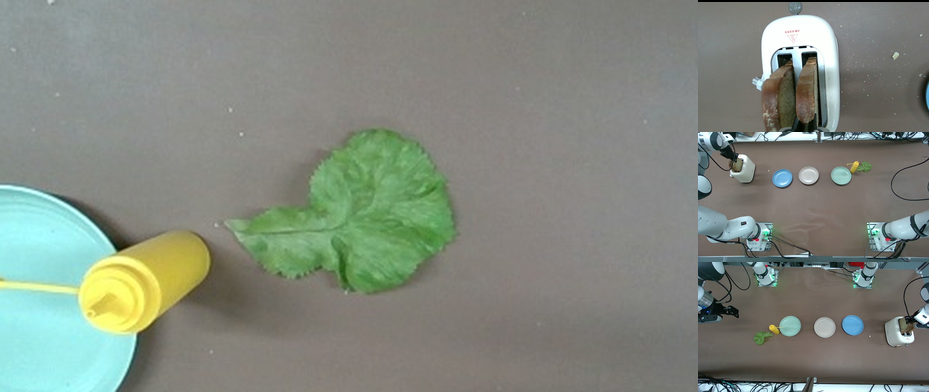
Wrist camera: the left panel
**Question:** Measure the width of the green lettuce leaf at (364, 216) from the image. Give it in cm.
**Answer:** 14.7 cm

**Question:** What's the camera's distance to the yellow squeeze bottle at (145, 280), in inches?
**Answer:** 16.9 in

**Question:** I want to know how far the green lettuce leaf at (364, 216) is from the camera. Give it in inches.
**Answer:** 21.3 in

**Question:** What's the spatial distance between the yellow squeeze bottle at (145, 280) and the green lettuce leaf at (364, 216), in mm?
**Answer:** 177 mm

